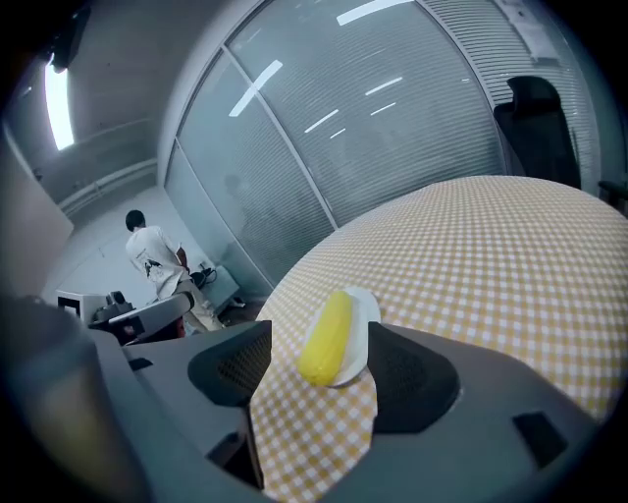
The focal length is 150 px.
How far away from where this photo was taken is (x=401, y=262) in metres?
0.287

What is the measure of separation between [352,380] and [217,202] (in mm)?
1709

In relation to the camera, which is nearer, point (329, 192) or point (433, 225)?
point (433, 225)

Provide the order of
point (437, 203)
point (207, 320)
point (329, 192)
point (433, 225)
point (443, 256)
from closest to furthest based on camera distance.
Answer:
1. point (443, 256)
2. point (433, 225)
3. point (437, 203)
4. point (329, 192)
5. point (207, 320)

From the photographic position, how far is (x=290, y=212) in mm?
1065

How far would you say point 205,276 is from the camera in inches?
64.50

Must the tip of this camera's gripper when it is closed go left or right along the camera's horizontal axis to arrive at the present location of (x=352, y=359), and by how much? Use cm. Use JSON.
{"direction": "right", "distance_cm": 5.6}

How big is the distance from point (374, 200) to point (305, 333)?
0.786 m

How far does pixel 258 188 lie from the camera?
1050 mm

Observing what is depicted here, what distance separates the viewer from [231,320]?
199.7 centimetres

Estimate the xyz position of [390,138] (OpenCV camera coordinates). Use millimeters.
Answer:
(369, -563, 589)

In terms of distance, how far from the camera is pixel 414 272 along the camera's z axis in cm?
24.6

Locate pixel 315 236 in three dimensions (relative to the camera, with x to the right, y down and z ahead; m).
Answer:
(-0.002, -0.112, 1.098)

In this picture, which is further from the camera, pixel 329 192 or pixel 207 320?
pixel 207 320

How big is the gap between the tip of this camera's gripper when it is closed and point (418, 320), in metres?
0.169

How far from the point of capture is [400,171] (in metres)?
0.658

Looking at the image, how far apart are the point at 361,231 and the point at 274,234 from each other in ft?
2.927

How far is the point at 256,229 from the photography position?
4.279 feet

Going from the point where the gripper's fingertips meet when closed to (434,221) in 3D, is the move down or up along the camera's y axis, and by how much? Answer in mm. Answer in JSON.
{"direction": "up", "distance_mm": 133}

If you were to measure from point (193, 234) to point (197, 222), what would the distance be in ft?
1.297

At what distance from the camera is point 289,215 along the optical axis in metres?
1.082

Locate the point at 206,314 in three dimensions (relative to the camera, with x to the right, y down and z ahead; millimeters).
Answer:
(-1166, 678, 1310)

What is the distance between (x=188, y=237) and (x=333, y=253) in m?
2.582

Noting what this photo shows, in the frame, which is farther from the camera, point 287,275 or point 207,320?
point 207,320

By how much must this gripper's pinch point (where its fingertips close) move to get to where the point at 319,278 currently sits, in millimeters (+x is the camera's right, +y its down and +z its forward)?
(17, 24, 307)

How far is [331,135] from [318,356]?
92.9 cm

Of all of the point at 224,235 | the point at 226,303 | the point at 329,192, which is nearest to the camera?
the point at 329,192
